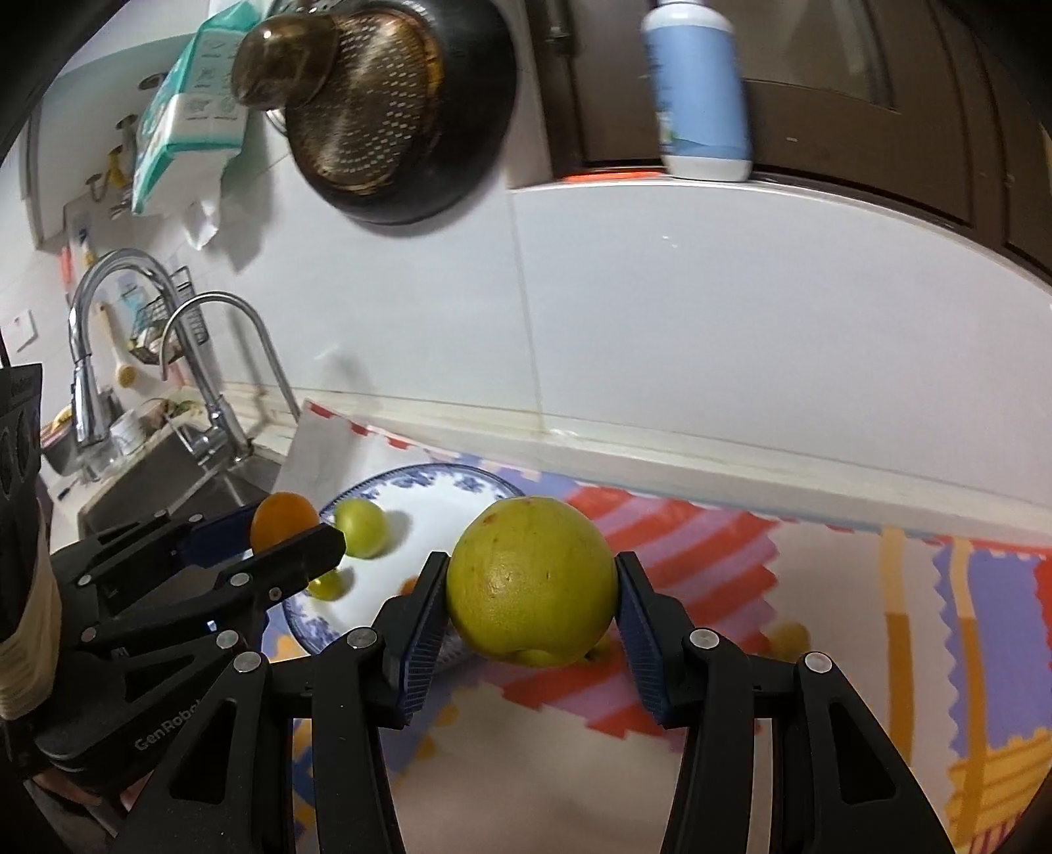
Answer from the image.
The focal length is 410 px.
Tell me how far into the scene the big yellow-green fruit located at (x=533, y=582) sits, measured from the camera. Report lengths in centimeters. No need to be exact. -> 9 centimeters.
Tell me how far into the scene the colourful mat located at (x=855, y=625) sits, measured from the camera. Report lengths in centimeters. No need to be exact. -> 20 centimeters.
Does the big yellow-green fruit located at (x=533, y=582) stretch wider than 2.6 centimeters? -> yes
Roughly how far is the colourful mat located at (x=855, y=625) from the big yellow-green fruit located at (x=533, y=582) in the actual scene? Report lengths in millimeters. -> It's about 269 millimeters.
